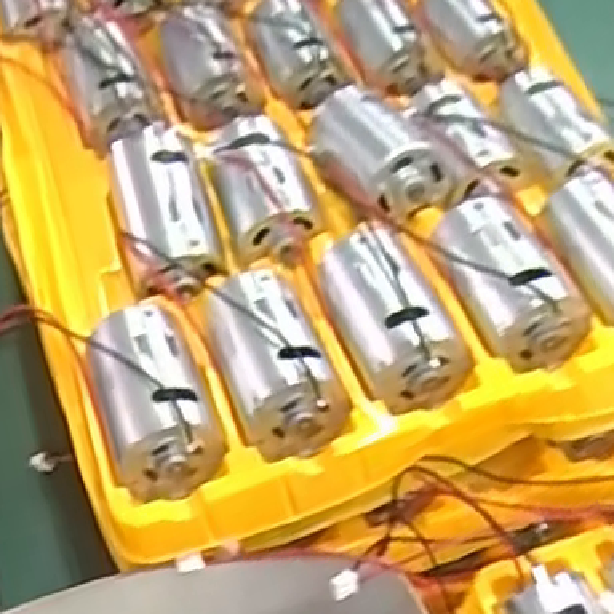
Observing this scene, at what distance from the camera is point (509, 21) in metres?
0.465

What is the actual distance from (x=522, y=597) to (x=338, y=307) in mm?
116

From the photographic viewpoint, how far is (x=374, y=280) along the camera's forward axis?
1.134ft

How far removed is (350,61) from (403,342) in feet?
0.586

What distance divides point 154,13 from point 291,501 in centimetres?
25.0

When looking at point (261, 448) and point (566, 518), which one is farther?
point (566, 518)

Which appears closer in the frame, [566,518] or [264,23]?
[566,518]

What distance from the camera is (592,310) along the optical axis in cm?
34.7

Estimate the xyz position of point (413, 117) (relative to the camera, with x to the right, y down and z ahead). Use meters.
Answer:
(0.043, -0.076, 0.424)

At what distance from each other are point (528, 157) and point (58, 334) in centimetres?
19.0

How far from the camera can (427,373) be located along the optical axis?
0.332 meters

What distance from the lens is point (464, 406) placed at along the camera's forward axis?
0.334 m

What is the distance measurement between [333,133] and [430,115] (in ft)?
0.131

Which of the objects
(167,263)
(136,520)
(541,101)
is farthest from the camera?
(541,101)

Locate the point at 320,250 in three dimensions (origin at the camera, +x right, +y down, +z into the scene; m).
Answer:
(0.005, -0.020, 0.373)

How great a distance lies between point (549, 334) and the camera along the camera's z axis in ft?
1.121

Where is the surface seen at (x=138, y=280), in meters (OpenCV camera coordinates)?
(-0.062, -0.010, 0.383)

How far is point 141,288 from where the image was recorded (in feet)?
1.258

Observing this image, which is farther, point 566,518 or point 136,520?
point 566,518

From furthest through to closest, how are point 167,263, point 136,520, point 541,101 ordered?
point 541,101, point 167,263, point 136,520

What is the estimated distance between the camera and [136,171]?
15.43 inches

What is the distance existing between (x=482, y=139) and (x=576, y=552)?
157mm

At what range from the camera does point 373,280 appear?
346 millimetres
